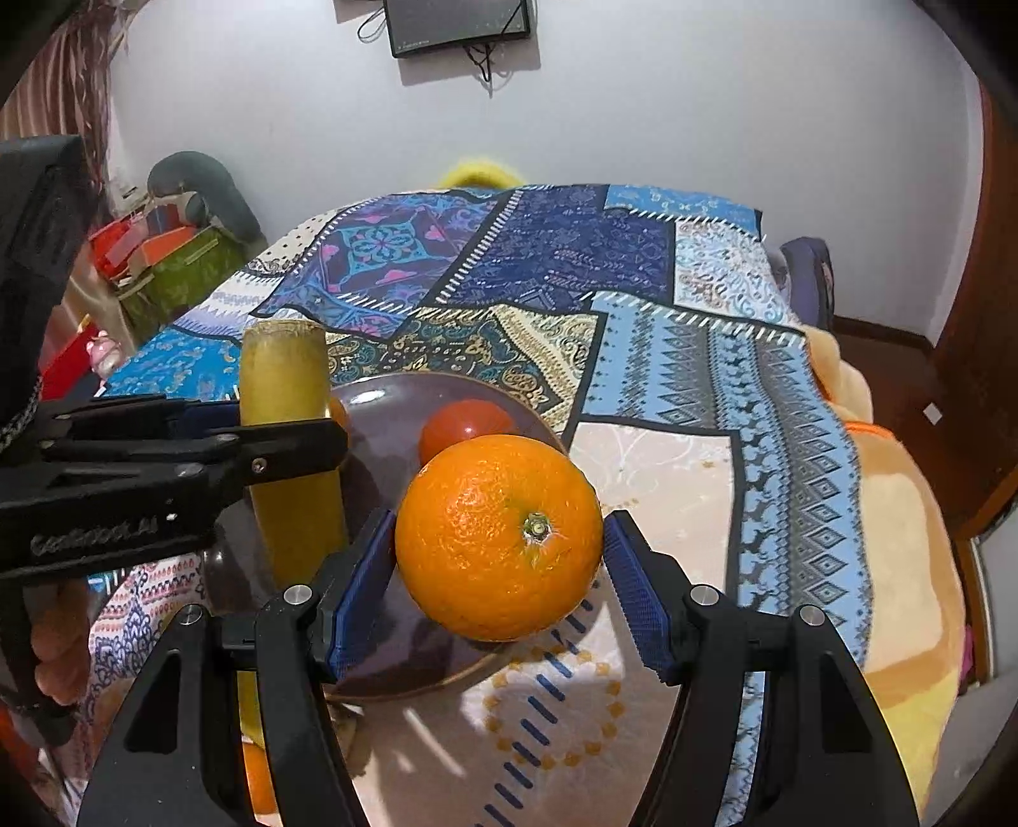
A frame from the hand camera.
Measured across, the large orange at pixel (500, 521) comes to 6cm.
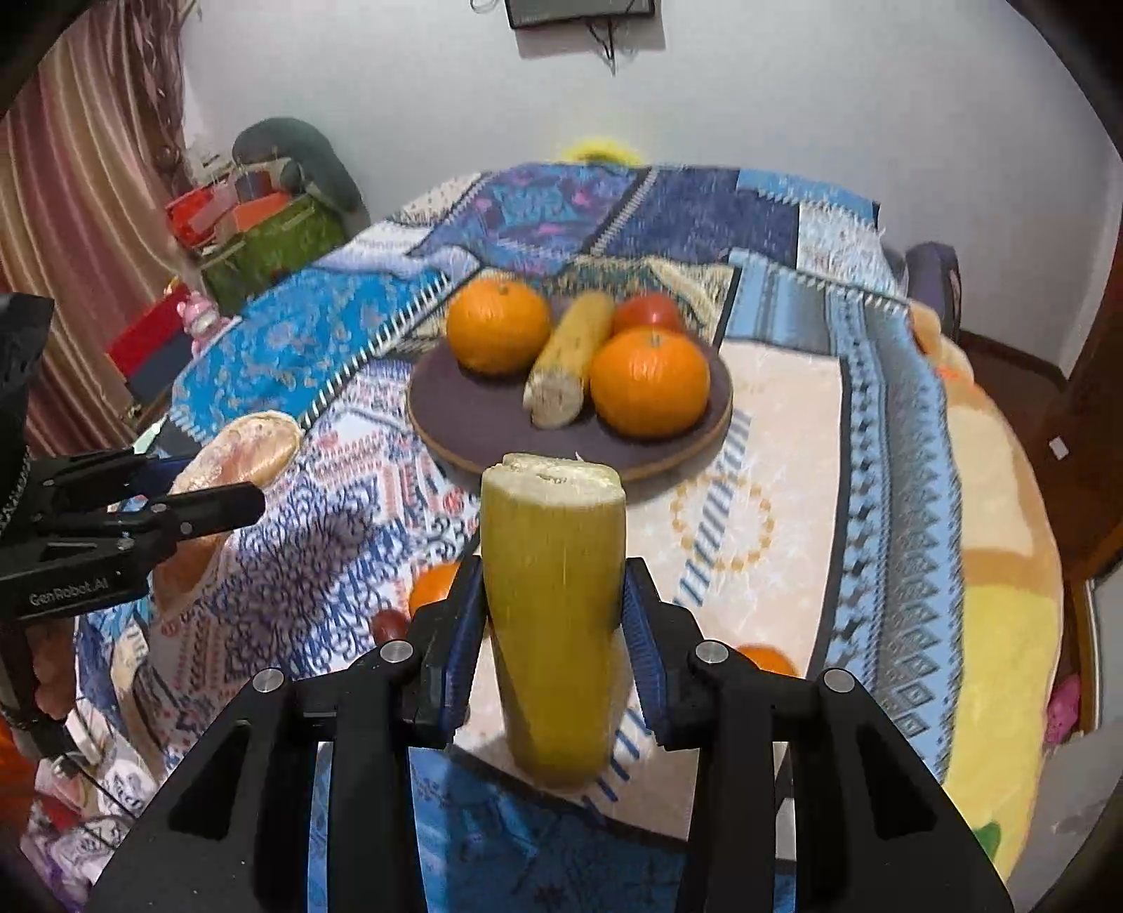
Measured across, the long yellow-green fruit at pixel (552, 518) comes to 3cm.
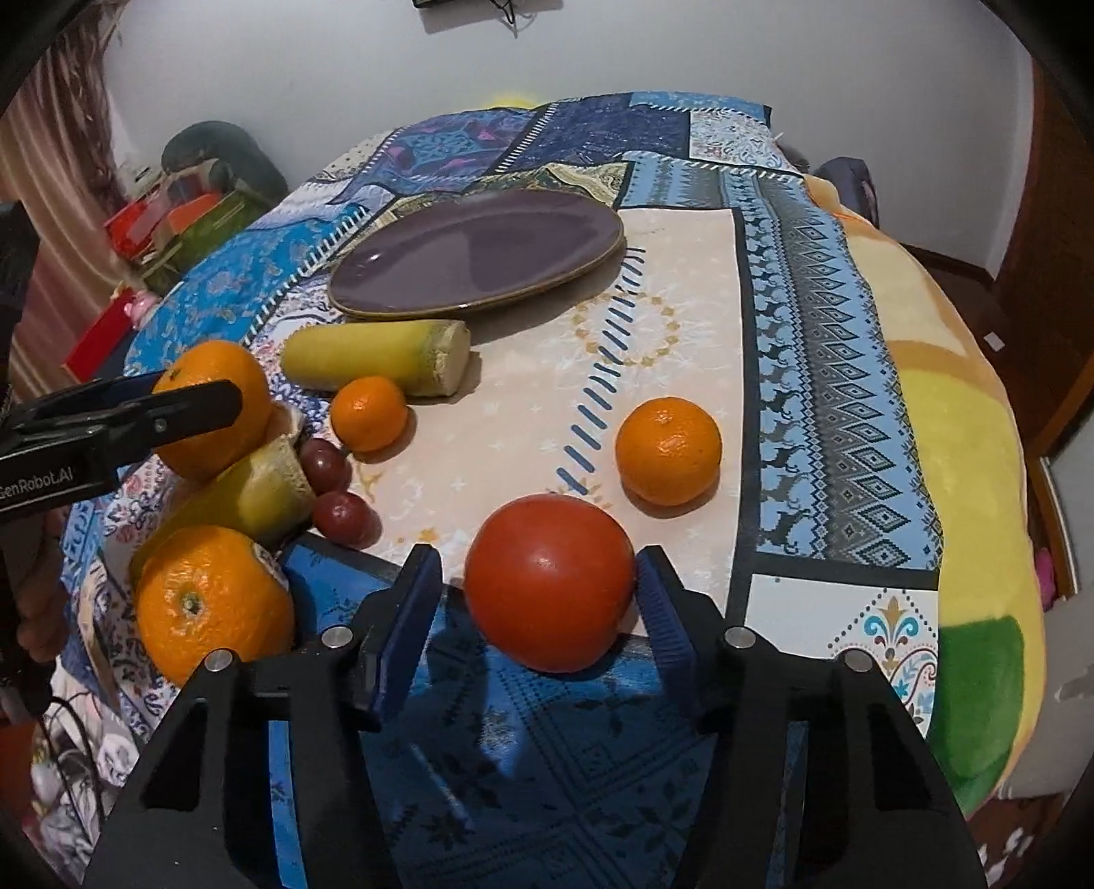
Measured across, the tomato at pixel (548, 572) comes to 4cm.
